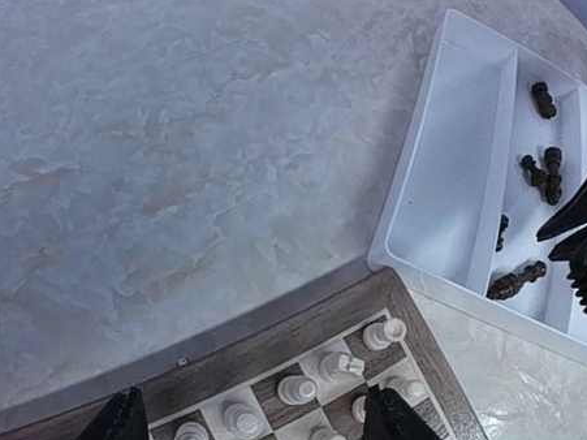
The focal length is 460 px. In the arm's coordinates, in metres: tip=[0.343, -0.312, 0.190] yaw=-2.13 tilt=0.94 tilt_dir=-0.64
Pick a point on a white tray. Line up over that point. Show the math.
White tray: pixel (477, 120)
Spot straight below the gripper: (221, 410)
Error right in the image ≈ 0.223 m
Error up in the image ≈ 0.223 m
Image right, in the arm's axes = (cos(yaw), sin(yaw)) = (cos(-2.13), sin(-2.13)) = (-0.531, -0.848)
Image up, in the arm's axes = (-sin(yaw), cos(yaw)) = (0.848, -0.531)
Move = error right · image right + error up · image up = 0.223 · (-0.531, -0.848) + 0.223 · (0.848, -0.531) = (0.071, -0.308) m
New position = tip + move = (0.343, -0.312) + (0.071, -0.308) = (0.414, -0.620) m
Length of the move = √(0.071² + (-0.308)²) = 0.316 m
Lined up to begin with (within 0.02 m)? 0.316 ≥ 0.02, so no
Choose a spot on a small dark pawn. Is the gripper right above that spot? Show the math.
Small dark pawn: pixel (547, 110)
Spot straight below the gripper: (221, 410)
Error right in the image ≈ 0.310 m
Error up in the image ≈ 0.239 m
Image right, in the arm's axes = (cos(yaw), sin(yaw)) = (cos(-2.13), sin(-2.13)) = (-0.531, -0.848)
Image up, in the arm's axes = (-sin(yaw), cos(yaw)) = (0.848, -0.531)
Move = error right · image right + error up · image up = 0.310 · (-0.531, -0.848) + 0.239 · (0.848, -0.531) = (0.038, -0.390) m
New position = tip + move = (0.343, -0.312) + (0.038, -0.390) = (0.381, -0.702) m
Length of the move = √(0.038² + (-0.390)²) = 0.392 m
Lined up (within 0.02 m)? 0.392 ≥ 0.02, so no
